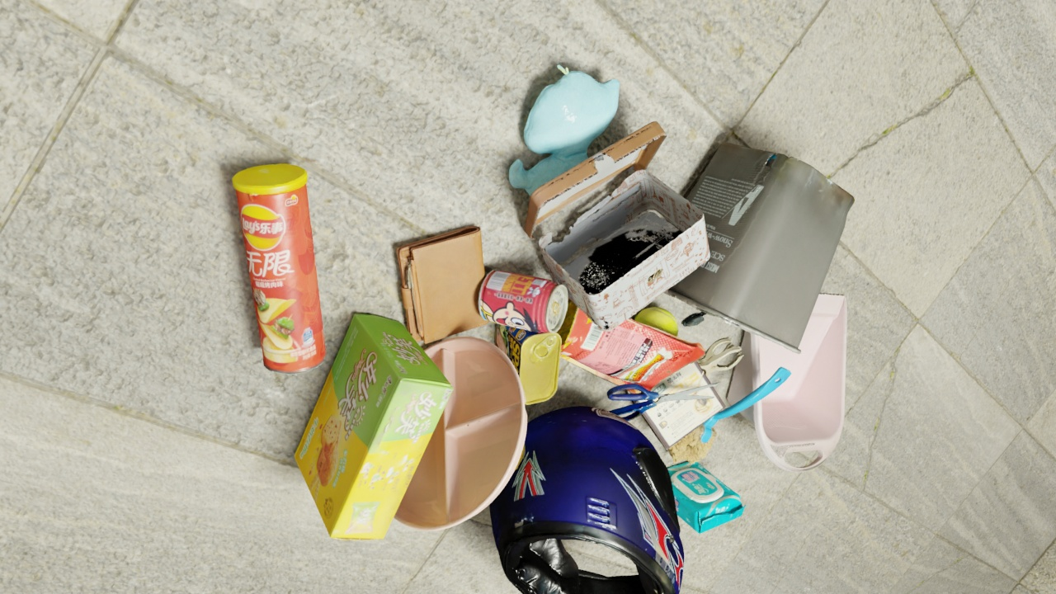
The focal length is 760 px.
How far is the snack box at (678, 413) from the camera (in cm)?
114.2
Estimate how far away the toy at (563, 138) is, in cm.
88.6
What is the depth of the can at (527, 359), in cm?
97.9
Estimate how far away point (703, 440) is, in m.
1.163
